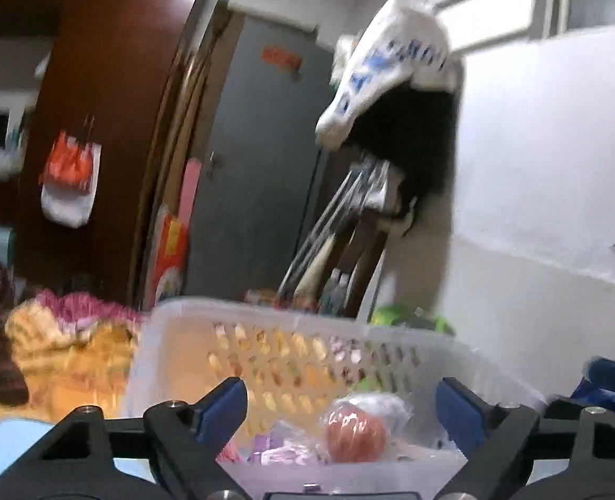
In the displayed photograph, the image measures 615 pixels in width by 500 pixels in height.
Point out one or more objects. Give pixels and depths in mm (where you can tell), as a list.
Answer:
- white wall (534, 158): 942 mm
- clear plastic bag (357, 435)
- white perforated plastic basket (288, 327): 315 mm

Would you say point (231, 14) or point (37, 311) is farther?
point (231, 14)

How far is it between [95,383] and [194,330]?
0.627 meters

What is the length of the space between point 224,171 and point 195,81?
26.81 inches

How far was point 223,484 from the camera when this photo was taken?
0.209ft

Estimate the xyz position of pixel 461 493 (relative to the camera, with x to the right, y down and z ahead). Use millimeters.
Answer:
(27, 43, 57)

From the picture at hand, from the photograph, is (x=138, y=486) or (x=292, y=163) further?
(x=292, y=163)

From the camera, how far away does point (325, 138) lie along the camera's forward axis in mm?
1167

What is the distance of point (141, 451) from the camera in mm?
85

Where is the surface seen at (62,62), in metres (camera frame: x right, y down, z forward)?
(-1.433, -1.131, 1.774)

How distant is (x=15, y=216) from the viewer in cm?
186.0

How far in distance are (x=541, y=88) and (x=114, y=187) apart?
2.077 m

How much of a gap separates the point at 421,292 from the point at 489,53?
0.910 m

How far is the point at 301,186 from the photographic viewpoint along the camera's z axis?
8.915 ft

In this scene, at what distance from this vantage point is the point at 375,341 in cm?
33.3

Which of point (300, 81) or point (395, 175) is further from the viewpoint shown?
point (300, 81)

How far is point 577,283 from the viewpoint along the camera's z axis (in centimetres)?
74.9

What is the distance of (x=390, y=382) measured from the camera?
337 millimetres
